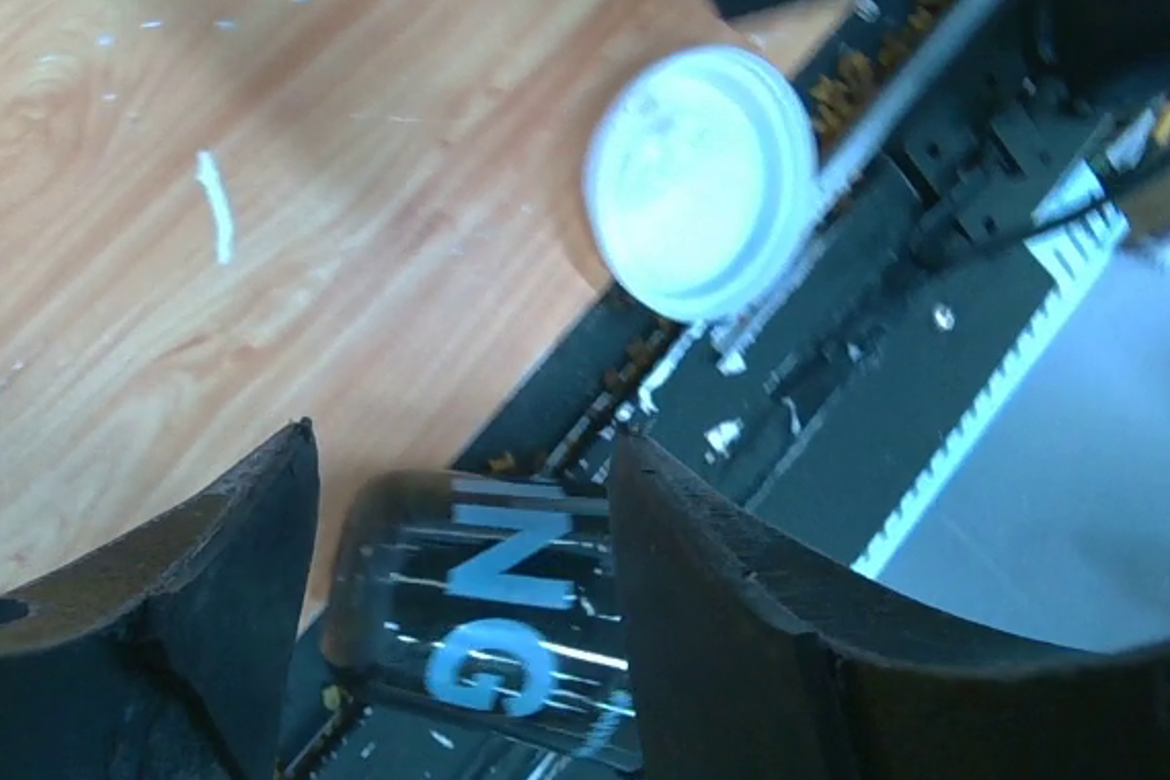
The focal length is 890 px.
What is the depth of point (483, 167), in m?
0.295
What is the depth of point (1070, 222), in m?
0.357
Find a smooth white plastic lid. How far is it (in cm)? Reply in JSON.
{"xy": [700, 171], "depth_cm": 31.5}
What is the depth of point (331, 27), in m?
0.278
